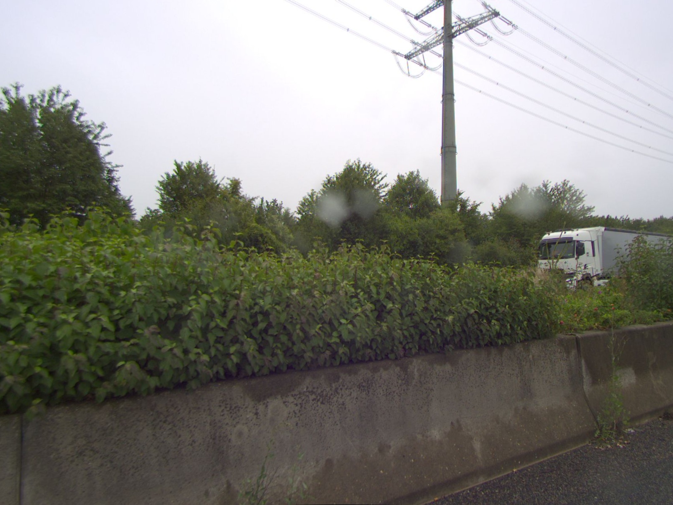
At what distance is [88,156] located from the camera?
2370cm

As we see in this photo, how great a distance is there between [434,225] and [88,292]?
99.1 ft

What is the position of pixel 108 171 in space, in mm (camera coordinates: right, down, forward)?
(-14771, -5022, 27208)

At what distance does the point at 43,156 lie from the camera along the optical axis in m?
23.4

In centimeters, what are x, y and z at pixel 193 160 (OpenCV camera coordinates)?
(-1034, -636, 3028)

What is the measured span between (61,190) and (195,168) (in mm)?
8495

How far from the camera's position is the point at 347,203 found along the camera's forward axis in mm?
27587

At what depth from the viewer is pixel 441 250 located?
3105 centimetres

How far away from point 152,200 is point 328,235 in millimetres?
14137

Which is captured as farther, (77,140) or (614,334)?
(77,140)

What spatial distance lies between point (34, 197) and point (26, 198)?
0.38 m

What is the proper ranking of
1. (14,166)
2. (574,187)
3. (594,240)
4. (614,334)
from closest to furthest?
(614,334) < (14,166) < (594,240) < (574,187)

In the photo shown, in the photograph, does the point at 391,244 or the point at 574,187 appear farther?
the point at 574,187

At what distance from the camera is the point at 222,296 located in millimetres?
2483

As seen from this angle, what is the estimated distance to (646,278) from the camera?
18.3 feet

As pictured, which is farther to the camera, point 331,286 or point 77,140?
point 77,140

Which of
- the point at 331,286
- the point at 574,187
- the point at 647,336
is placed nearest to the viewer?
the point at 331,286

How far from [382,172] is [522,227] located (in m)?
17.4

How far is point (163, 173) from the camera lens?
29.7m

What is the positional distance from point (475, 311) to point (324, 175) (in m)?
34.4

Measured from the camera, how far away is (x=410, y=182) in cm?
4098

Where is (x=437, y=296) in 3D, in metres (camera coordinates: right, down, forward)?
(0.79, 0.33, 3.21)

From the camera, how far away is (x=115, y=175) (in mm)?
27999
